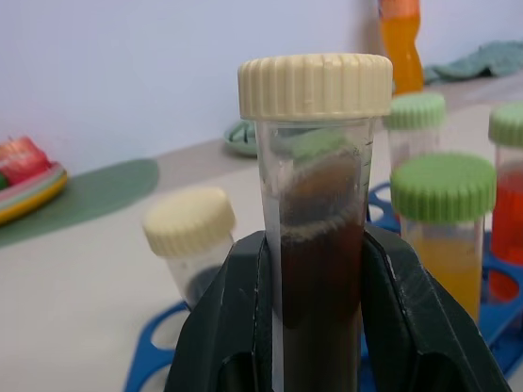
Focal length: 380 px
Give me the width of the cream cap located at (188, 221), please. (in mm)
Around 33 mm.
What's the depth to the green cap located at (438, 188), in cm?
Around 12.2 cm.
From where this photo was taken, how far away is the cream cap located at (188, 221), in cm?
Around 13.7 cm.
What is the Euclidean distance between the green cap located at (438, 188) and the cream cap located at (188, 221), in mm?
Around 87 mm.
